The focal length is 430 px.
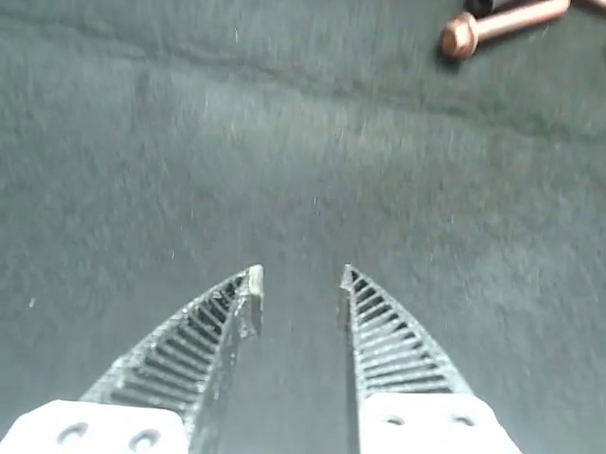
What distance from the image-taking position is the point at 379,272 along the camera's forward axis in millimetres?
201

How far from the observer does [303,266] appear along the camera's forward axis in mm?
198

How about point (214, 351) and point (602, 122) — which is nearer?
point (214, 351)

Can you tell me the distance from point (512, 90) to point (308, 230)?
0.430 feet

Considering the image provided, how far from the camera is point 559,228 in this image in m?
0.212

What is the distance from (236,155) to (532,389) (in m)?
0.176

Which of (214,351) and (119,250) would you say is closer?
(214,351)

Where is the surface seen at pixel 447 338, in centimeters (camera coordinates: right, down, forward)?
(6.7, 5.2, 19.9)

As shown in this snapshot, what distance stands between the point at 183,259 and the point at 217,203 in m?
0.030

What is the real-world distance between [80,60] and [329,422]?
0.205 m

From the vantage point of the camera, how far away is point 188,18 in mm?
215

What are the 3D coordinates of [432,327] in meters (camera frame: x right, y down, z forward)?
(0.060, 0.048, 0.199)

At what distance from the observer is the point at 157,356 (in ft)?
0.301

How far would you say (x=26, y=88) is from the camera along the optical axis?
0.202m

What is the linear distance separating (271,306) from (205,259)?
3.7cm

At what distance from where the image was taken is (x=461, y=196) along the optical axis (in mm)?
211

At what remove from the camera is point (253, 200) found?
20.2 cm

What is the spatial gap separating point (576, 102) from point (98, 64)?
0.798 ft

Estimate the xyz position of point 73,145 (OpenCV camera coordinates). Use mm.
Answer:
(-107, -37, 199)

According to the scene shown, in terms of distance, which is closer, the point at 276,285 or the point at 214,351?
the point at 214,351

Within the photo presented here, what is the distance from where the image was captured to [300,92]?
0.699ft
